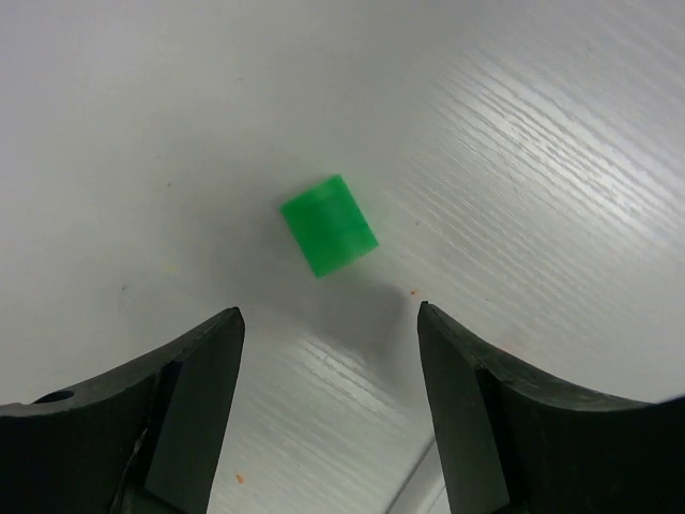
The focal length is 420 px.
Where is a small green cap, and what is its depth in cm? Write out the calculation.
Pixel: (329, 225)
Opposite edges: (307, 188), (349, 263)
Apparent size = sqrt((349 - 307)**2 + (263 - 188)**2) = 86 px
Real size ~ 3.2 cm
Distance from the camera = focal length * real size / apparent size = 420 * 3.2 / 86 = 15.6 cm
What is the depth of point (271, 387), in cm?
17.8
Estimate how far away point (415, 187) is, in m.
0.156
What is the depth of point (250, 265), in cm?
16.8
